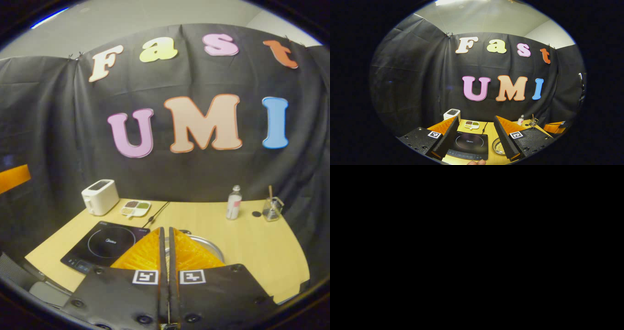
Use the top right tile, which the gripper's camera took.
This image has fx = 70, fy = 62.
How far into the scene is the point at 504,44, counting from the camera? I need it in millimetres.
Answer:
680 millimetres.
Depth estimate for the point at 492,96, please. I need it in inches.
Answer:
The point at 492,96 sits about 28.7 inches away.
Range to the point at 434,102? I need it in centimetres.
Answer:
Somewhere near 76.3 centimetres.
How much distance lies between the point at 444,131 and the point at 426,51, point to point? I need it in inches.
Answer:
Straight line: 33.9 inches.
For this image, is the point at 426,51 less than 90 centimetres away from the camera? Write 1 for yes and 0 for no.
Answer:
1
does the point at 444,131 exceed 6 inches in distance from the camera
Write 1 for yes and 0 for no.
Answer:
0
